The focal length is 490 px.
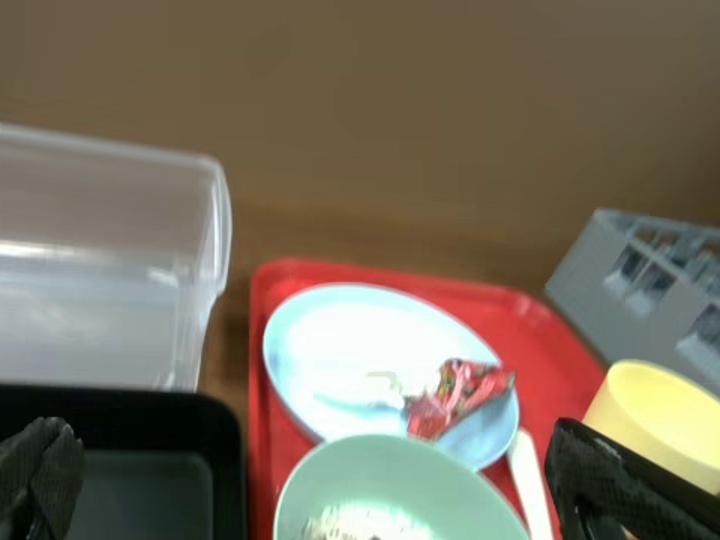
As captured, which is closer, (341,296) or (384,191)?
(341,296)

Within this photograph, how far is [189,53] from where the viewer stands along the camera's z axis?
47.9 cm

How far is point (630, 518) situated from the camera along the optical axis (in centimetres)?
7.4

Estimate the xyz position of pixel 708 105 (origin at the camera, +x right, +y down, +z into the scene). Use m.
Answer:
(0.443, -0.210, 0.662)

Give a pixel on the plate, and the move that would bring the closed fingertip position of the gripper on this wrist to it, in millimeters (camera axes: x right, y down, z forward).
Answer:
[344,360], offset (-2, 34, 269)

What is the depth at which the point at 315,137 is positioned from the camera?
1.832ft

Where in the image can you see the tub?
[29,285]

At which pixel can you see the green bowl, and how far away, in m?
[390,480], 0.278 m

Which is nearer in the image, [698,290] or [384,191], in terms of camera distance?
[698,290]

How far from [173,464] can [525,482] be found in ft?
0.701

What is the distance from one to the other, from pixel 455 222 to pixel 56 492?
0.615 meters

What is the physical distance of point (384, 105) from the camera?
21.99 inches

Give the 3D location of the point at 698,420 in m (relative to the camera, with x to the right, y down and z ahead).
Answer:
(0.198, 0.089, 0.303)

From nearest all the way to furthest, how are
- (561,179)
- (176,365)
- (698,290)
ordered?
1. (176,365)
2. (698,290)
3. (561,179)

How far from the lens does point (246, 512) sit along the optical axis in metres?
0.211

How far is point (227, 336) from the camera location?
355mm

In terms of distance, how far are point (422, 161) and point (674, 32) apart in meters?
0.319

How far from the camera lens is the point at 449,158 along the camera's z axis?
0.613 m

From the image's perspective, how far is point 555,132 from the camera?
24.81 inches

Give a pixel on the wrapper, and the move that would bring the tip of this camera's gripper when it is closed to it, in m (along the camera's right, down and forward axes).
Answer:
(458, 393), offset (0.078, 0.052, 0.252)

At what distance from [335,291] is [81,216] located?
210 mm

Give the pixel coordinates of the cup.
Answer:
[674,428]
